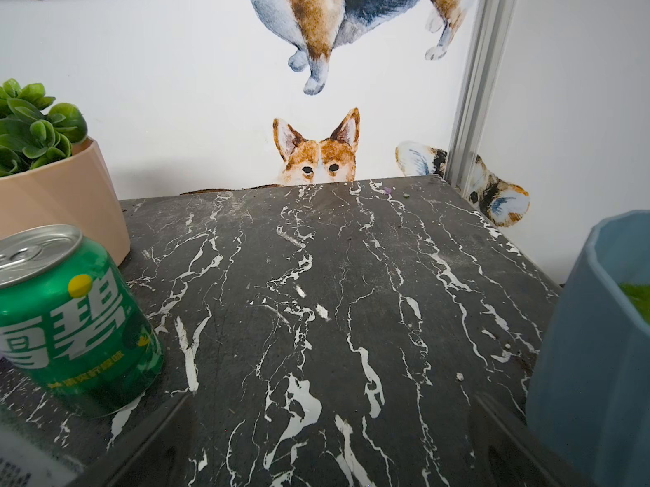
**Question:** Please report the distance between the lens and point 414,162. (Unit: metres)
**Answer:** About 0.508 m from the camera.

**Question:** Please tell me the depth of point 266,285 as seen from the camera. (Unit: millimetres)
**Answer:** Its depth is about 293 mm.

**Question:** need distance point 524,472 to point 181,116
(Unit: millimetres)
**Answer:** Roughly 526 mm.

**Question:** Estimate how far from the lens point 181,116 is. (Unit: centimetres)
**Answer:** Around 44.5 cm.

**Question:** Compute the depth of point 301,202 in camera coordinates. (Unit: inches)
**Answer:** I'd estimate 17.1 in.

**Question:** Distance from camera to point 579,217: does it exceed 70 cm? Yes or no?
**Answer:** No.

